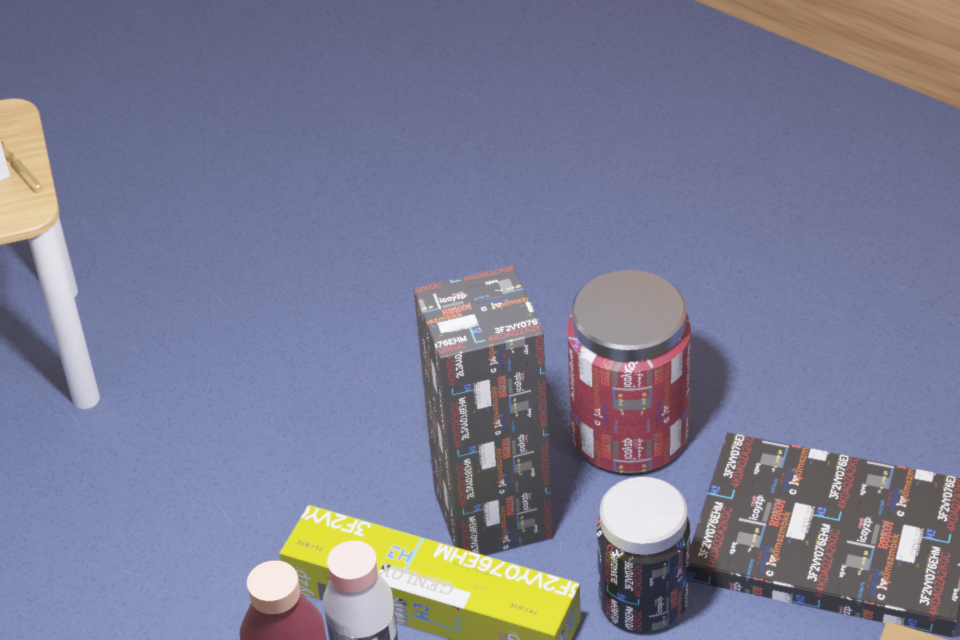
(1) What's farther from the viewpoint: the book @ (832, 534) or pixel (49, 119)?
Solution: pixel (49, 119)
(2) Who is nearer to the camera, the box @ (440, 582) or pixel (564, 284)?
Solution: the box @ (440, 582)
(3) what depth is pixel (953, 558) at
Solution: approx. 1.40 metres
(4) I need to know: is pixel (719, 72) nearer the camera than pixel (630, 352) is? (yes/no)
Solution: no
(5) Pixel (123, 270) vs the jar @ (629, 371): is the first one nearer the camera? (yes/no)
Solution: no
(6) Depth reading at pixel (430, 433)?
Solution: approx. 1.44 metres
